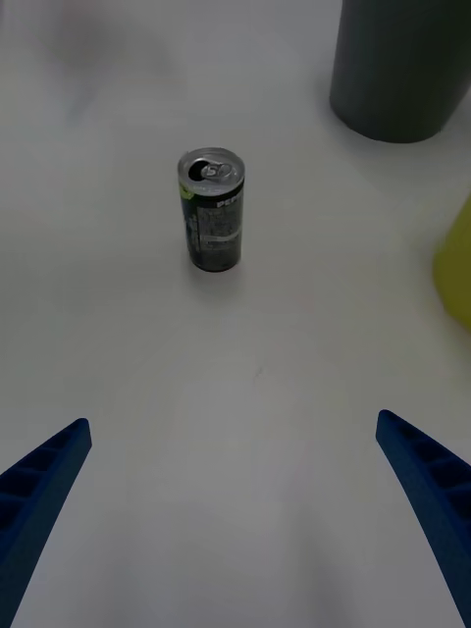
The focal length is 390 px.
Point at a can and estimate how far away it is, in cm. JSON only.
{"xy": [210, 210], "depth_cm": 29.4}
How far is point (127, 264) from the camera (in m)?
0.363
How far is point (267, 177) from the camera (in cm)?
43.4
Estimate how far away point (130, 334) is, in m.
0.326
